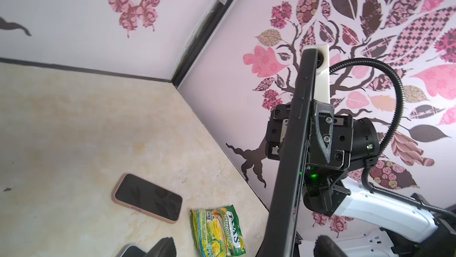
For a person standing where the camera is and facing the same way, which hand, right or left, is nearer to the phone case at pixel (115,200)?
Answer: left
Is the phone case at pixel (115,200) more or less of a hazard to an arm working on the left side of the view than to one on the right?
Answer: more
